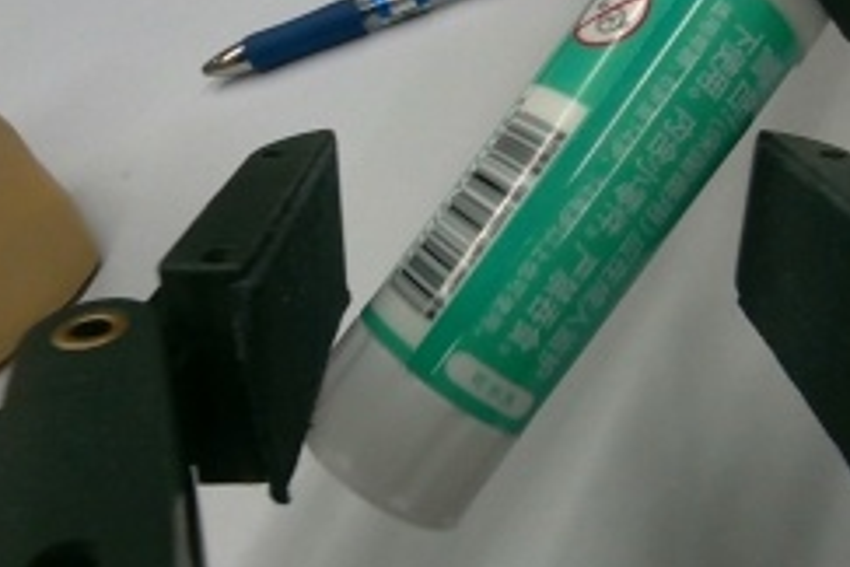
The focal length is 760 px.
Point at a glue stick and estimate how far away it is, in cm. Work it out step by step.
Position in the image: (697, 26)
Opposite edges: (533, 88), (688, 202)
Apparent span = √((688 - 533)² + (202 - 88)²) = 192 px
Actual span ≈ 2.1 cm
Distance = focal length · actual span / apparent span = 760 · 2.1 / 192 = 8.3 cm
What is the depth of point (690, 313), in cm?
15.0
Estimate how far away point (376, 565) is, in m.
0.137
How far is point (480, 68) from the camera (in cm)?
21.4
